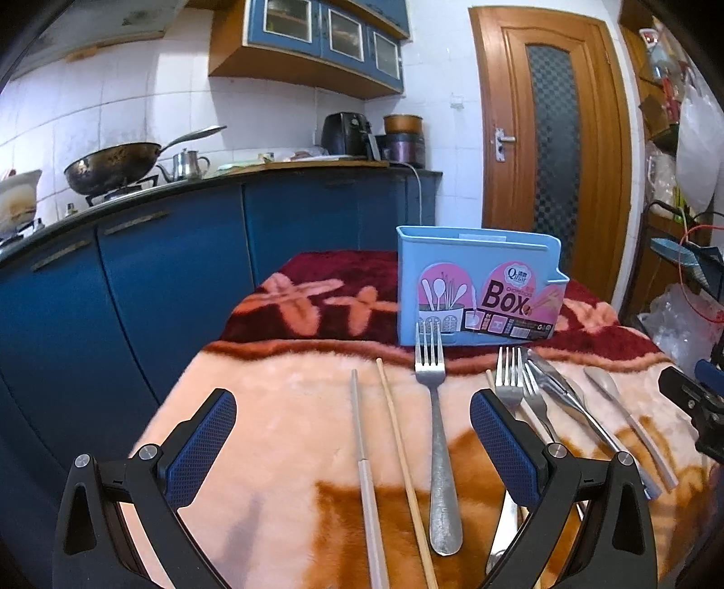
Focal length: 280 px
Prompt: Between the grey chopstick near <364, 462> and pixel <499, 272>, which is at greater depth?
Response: pixel <499, 272>

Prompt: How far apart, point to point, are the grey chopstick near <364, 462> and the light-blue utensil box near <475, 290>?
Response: 6.9 in

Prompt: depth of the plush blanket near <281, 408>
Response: 7.8 in

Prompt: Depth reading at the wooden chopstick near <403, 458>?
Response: 6.2 in

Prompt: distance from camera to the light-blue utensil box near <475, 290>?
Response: 9.4 in

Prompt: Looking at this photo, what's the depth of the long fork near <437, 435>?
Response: 6.7 in

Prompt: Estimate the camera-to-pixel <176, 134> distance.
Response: 30.2 in

